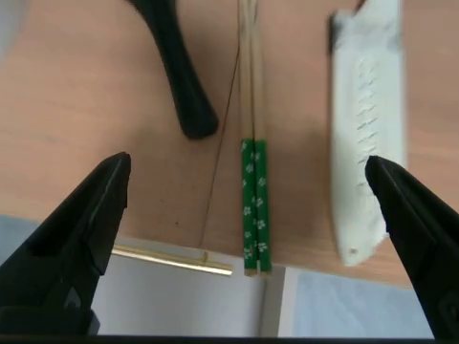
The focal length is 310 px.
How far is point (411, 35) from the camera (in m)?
0.235
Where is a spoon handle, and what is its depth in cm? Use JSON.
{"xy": [179, 72], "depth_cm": 19.7}
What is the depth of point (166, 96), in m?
0.214
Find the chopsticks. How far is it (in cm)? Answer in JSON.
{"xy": [253, 205], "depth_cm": 18.8}
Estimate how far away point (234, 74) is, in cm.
21.4
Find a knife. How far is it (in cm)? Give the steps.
Location: (367, 134)
Opposite edges: (331, 133), (404, 132)
Size in the image = sqrt((404 - 331)^2 + (133 - 132)^2) = 73 px
Real size: about 4.8 cm
Distance from the camera = focal length * real size / size in the image = 310 * 4.8 / 73 = 20.4 cm
